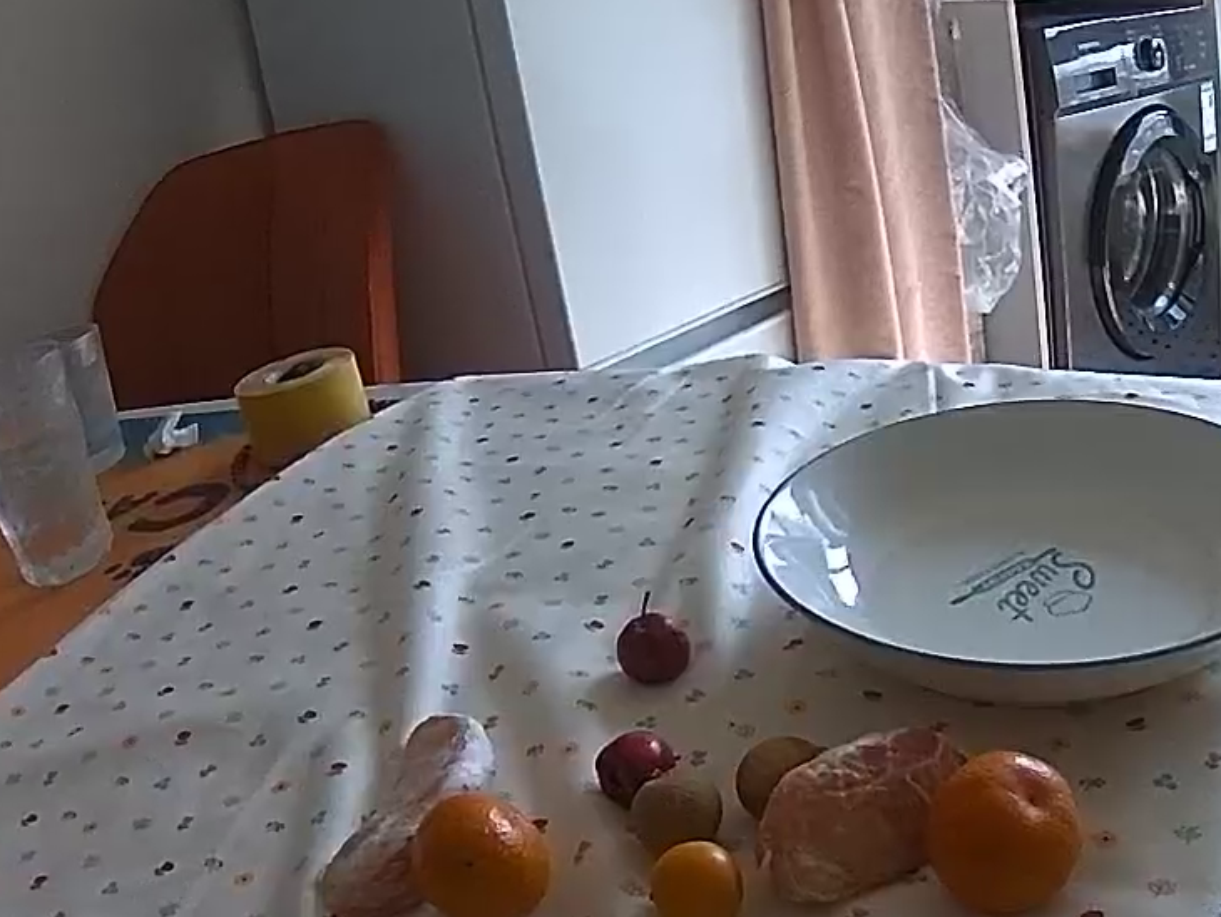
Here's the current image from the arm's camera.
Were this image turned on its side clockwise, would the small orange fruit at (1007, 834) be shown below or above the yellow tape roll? Below
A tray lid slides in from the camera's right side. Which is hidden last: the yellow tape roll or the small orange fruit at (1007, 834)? The yellow tape roll
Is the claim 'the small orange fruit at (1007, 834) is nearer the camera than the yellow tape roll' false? No
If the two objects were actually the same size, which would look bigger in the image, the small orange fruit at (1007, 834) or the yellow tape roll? The small orange fruit
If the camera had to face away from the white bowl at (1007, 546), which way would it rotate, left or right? Left
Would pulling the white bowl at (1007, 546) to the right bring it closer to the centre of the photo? No
